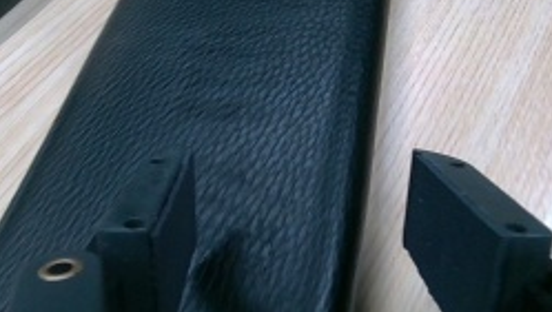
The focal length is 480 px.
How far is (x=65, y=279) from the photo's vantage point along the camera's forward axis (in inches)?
2.49

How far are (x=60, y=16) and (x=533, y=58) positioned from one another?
0.597 ft

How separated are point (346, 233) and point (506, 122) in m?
0.065

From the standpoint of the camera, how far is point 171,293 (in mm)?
80

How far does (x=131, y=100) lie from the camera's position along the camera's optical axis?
151mm

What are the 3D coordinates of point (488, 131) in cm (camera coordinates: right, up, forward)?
(6.3, 0.7, 14.6)

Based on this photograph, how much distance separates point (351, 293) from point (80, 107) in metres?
0.101

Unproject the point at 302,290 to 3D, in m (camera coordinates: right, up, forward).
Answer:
(0.006, -0.032, 0.114)

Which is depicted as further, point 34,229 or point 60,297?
point 34,229

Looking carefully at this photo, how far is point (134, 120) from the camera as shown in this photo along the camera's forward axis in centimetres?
14.7

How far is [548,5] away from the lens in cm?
17.0

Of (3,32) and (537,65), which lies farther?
(3,32)

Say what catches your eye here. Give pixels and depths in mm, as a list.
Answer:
- black leather wallet [229,116]: 142 mm

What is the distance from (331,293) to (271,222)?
0.076 feet

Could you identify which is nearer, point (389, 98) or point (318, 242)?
point (318, 242)

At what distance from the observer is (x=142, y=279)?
0.071m

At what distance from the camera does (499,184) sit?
137mm

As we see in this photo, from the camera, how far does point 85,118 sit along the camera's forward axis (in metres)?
0.150
